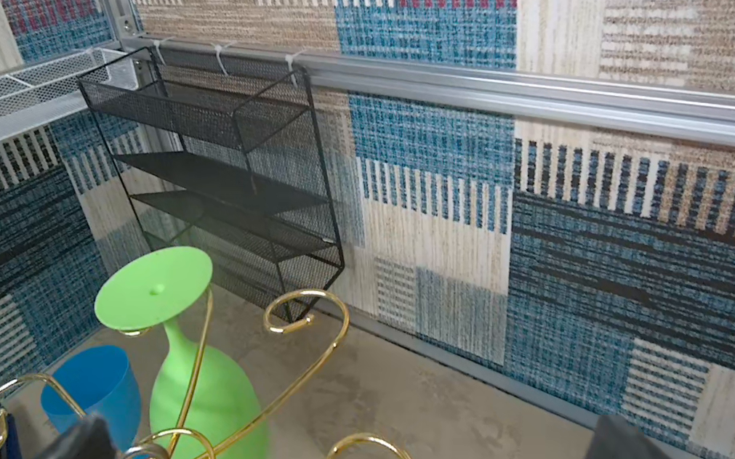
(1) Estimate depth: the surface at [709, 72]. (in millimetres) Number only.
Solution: 399
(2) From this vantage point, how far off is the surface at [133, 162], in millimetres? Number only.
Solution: 728
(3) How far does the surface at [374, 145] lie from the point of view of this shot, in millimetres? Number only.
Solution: 632
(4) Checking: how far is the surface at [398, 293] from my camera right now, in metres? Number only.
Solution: 0.744
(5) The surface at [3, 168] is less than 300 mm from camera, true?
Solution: no
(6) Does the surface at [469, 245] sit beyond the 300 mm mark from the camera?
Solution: yes
